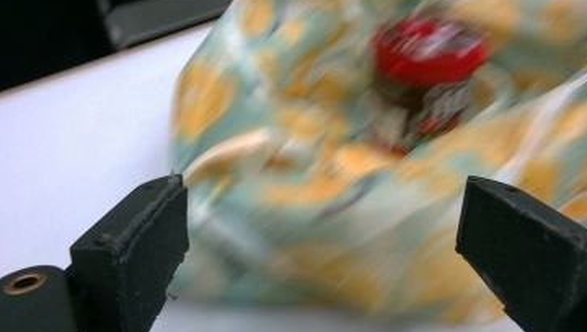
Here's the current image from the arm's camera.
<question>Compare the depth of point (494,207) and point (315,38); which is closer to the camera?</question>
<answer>point (494,207)</answer>
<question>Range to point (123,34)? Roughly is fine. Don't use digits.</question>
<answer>one thousand six hundred thirty-nine millimetres</answer>
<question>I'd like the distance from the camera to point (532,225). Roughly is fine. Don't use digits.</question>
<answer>seventy-three millimetres</answer>
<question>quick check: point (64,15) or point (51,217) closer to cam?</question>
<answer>point (51,217)</answer>
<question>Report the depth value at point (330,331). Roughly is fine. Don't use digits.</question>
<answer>one hundred fifty-eight millimetres</answer>
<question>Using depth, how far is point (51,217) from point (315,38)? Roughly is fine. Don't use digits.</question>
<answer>two hundred seven millimetres</answer>
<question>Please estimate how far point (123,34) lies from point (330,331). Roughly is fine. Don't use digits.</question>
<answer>one thousand eight hundred twenty millimetres</answer>
